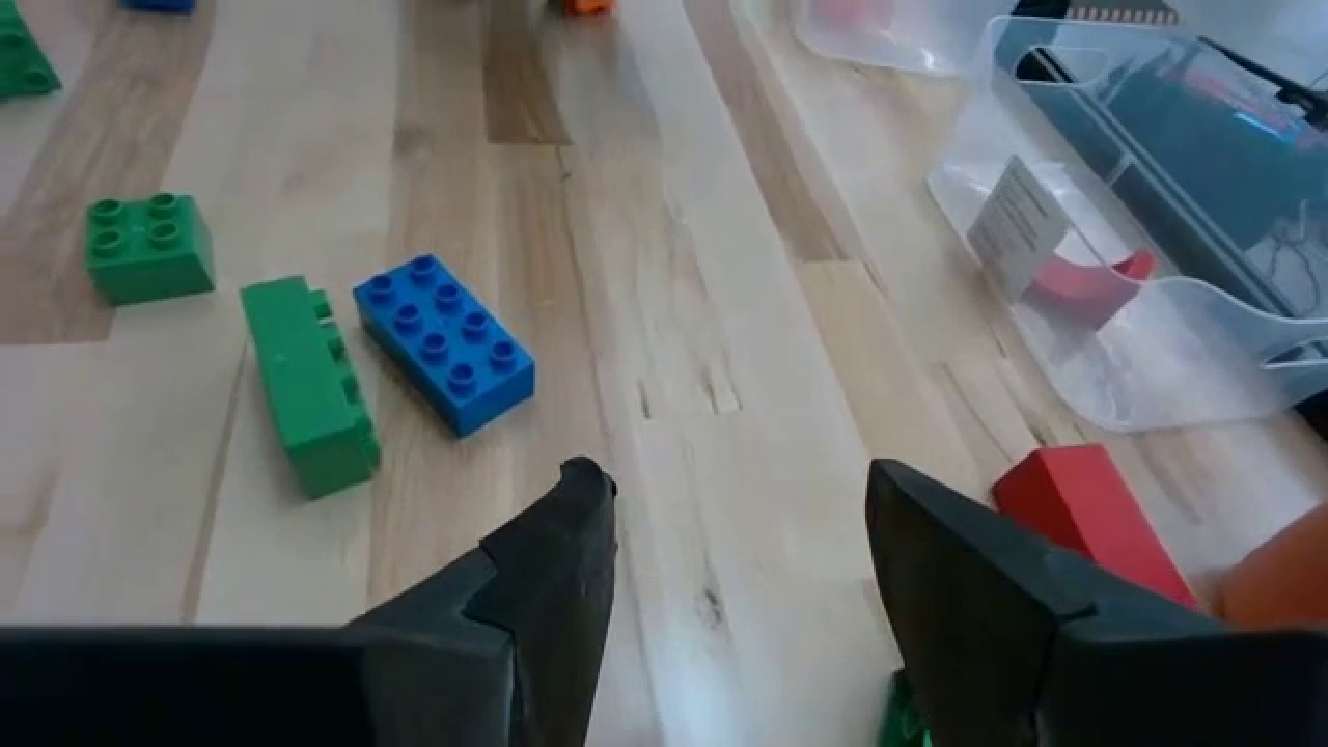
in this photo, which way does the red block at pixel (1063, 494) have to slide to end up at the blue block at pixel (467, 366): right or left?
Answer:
Left.
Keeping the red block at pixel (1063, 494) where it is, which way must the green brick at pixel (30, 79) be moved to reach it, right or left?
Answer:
Right.
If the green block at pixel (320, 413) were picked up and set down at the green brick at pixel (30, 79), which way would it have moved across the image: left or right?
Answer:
Left.
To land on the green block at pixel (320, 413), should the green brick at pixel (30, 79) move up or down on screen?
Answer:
Down.
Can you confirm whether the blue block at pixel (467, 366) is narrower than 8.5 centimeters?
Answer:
Yes.
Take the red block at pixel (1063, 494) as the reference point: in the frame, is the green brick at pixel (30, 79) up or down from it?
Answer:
Up.
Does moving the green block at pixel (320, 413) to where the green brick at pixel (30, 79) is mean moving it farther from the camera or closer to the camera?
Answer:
Farther.
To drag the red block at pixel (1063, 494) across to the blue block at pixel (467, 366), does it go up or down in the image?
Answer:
Up.
